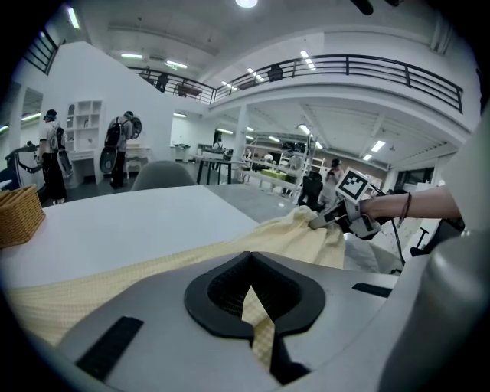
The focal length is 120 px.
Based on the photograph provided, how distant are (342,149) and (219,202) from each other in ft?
23.041

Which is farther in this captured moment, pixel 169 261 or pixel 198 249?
pixel 198 249

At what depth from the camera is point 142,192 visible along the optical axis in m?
0.311

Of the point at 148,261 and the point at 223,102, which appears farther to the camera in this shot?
the point at 223,102

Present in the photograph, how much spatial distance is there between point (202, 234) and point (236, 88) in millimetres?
5214

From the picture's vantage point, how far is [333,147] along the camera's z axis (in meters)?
5.143

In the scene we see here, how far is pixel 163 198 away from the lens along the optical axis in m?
0.317

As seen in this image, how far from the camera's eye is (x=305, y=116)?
109.70 inches

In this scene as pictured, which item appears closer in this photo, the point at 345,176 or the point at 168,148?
the point at 345,176

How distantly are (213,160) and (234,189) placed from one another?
107.7 cm

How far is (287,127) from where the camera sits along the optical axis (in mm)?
4520

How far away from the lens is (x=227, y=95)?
381.7cm

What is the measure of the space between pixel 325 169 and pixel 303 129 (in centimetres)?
307.6

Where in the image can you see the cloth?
(260, 314)

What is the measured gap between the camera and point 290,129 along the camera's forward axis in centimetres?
445.3

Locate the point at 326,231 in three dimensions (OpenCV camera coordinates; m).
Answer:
(0.205, 0.096, 0.265)

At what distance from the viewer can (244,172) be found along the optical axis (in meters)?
3.610

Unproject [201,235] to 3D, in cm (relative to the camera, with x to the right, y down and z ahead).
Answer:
(-9.7, 8.3, 21.9)
